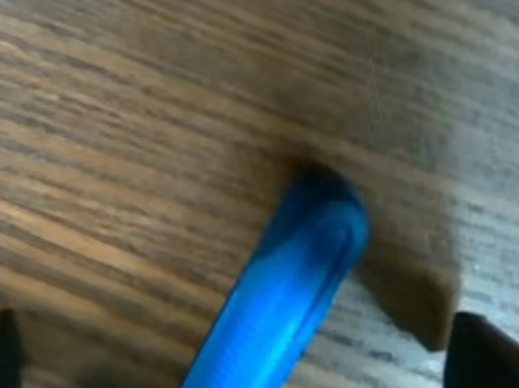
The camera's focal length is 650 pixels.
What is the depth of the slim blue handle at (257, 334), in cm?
8.4
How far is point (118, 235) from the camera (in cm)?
8.9
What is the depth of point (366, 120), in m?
0.08
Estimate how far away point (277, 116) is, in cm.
8.2
